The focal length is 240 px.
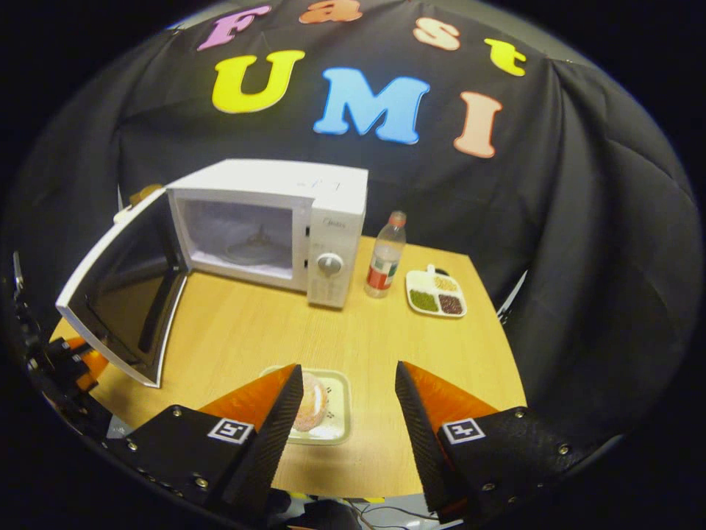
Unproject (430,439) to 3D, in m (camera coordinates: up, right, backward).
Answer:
(-0.077, 0.031, -0.063)

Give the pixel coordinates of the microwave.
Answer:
(290, 221)

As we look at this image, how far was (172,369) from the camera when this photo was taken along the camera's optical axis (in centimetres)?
28.6

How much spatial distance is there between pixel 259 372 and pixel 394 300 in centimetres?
33.6

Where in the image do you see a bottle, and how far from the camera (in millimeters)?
(384, 254), 456 millimeters

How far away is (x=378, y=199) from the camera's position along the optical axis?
2.390 ft

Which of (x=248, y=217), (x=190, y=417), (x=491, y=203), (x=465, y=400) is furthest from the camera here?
(x=491, y=203)

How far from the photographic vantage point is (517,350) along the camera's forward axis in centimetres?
63.5

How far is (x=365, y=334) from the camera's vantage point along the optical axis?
0.438m

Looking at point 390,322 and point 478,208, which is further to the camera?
point 478,208

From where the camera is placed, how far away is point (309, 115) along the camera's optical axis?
22.69 inches

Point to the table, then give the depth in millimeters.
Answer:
(349, 331), 439 millimeters

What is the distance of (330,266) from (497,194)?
658 millimetres

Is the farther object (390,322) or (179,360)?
(390,322)

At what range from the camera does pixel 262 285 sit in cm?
50.5

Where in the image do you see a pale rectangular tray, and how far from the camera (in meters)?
(334, 419), 0.284 meters

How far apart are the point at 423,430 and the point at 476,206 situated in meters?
0.799

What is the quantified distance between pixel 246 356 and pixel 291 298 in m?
0.178

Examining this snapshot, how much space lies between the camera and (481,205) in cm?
69.2

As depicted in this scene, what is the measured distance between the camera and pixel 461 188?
26.43 inches

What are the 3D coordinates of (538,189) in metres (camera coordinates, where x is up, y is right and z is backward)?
(0.308, 0.657, -0.594)

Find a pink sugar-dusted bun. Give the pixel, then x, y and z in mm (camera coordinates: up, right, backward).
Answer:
(311, 400), at (-213, -57, -270)
